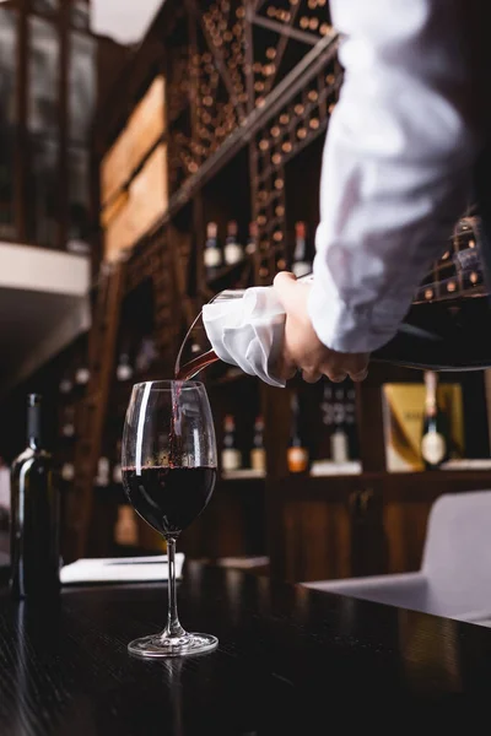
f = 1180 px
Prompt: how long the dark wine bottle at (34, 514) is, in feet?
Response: 1

